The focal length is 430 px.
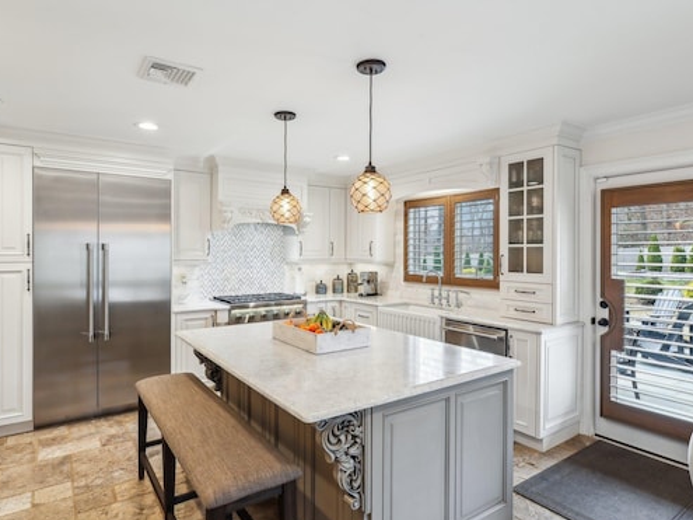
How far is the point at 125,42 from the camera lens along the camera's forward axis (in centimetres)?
198

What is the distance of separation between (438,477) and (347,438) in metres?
0.57

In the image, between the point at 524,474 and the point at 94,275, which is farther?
the point at 94,275

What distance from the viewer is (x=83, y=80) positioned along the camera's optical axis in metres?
2.40

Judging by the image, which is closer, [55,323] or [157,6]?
[157,6]

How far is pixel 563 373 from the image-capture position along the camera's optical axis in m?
3.52

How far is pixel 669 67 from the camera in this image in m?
2.38

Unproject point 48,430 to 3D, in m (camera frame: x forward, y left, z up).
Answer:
(3.52, 2.52, -1.44)

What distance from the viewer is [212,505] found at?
60.2 inches

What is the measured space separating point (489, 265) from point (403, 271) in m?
1.16

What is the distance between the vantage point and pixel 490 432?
7.36 feet

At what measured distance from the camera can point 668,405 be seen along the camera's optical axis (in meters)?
3.20

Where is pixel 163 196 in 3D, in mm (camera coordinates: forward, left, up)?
(4020, 1762, 606)

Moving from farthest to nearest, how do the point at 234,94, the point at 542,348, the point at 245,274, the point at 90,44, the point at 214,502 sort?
1. the point at 245,274
2. the point at 542,348
3. the point at 234,94
4. the point at 90,44
5. the point at 214,502

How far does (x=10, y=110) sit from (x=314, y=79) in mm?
2192

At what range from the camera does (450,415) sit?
2052mm

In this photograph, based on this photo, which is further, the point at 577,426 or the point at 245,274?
the point at 245,274

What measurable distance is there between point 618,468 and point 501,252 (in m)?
1.77

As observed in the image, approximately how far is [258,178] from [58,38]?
2.80 meters

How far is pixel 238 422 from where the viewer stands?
2066mm

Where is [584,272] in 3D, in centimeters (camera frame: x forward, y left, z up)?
(360, -193, -10)

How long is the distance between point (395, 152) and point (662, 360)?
8.97ft

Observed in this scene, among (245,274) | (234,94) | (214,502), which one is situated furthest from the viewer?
(245,274)
